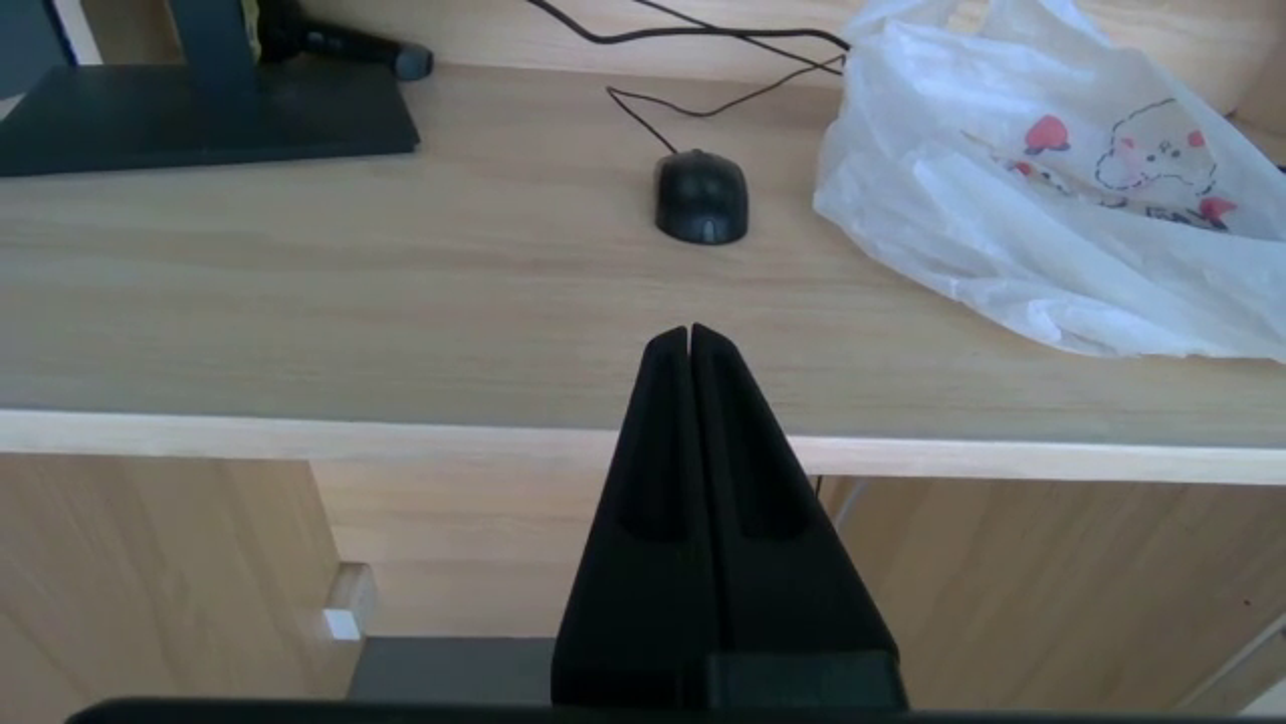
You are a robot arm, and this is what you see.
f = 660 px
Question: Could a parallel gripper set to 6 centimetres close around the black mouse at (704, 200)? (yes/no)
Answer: Yes

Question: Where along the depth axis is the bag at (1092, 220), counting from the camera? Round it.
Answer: About 26 centimetres

